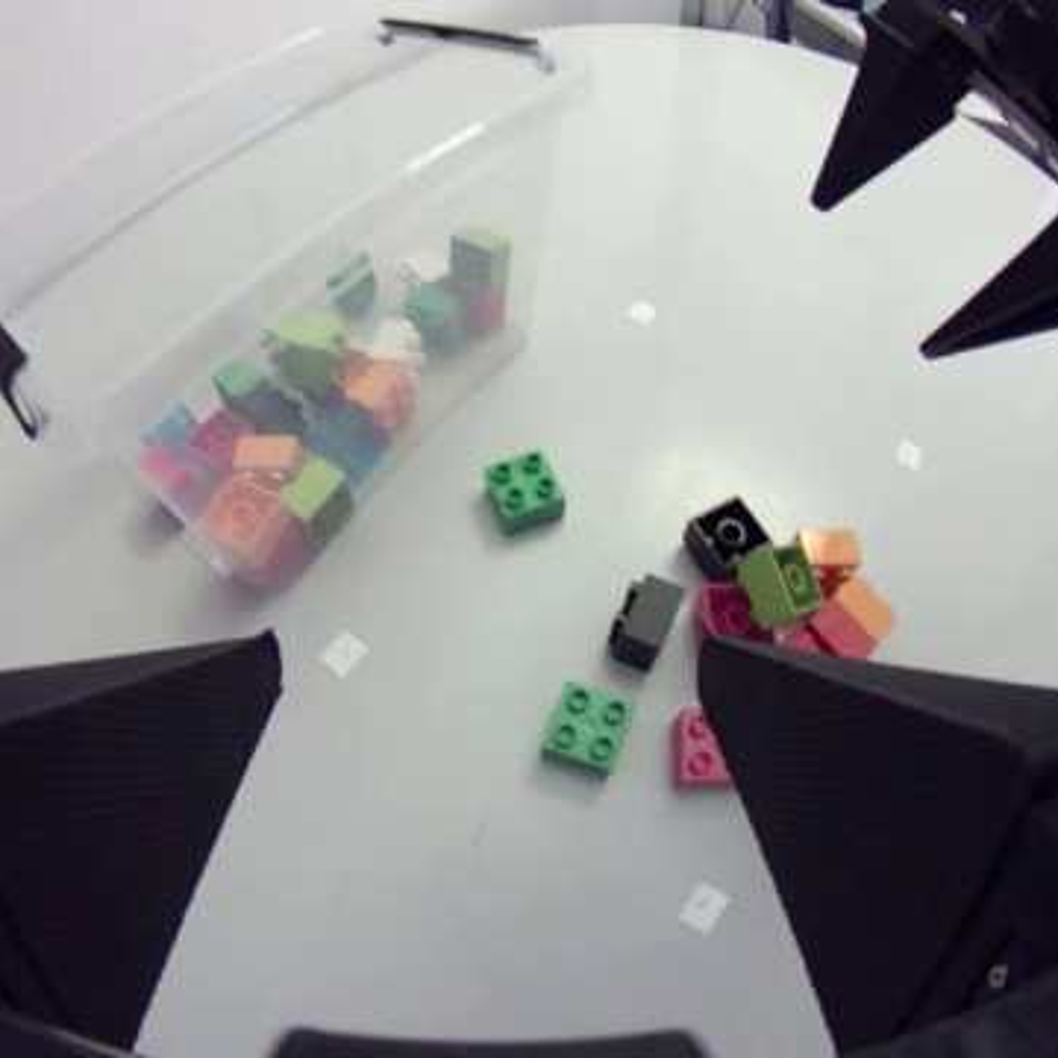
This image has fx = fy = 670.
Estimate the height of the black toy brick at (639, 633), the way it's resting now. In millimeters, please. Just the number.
32
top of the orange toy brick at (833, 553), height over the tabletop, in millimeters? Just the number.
32
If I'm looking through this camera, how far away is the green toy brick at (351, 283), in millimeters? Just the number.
233
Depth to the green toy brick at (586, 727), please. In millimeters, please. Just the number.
258
